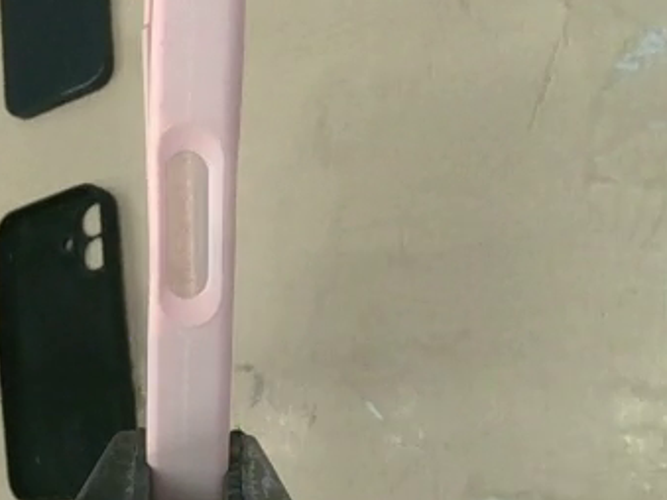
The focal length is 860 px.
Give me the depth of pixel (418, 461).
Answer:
0.328 m
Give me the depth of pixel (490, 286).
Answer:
0.333 m
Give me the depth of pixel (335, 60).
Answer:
0.381 m
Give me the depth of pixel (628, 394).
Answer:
0.306 m
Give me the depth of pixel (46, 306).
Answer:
0.415 m
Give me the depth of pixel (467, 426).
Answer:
0.324 m
